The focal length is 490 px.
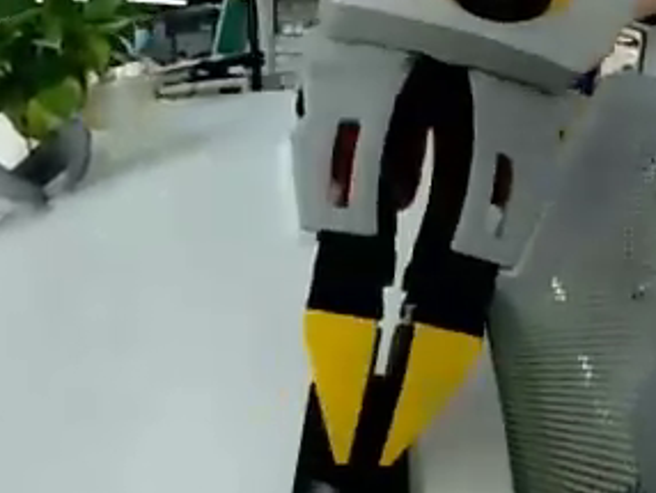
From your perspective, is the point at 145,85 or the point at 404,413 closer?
the point at 404,413

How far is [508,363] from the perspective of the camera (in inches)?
8.79

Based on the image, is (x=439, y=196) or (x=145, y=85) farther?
(x=145, y=85)

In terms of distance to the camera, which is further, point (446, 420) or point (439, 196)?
point (446, 420)

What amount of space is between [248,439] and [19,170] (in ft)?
1.79

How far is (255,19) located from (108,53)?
1121mm

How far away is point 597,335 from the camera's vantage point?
0.18m

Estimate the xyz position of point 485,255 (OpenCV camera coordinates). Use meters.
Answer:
(0.047, 0.001, 0.141)

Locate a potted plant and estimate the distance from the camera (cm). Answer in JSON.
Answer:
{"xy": [21, 63], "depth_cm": 49.4}

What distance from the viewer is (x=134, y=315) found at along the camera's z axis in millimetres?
265

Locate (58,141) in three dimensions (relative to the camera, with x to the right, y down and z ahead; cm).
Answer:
(-33.8, -15.8, 54.8)

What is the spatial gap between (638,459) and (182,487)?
0.17 metres

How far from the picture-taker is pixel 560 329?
8.06 inches

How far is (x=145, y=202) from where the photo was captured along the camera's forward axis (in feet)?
1.52

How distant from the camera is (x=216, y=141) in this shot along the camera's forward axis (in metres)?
0.73

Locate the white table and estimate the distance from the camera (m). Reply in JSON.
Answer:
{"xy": [1, 466], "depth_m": 0.159}

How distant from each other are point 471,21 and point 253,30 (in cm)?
164.0

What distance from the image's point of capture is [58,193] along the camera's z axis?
535 mm

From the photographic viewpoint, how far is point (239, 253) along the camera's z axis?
1.094ft
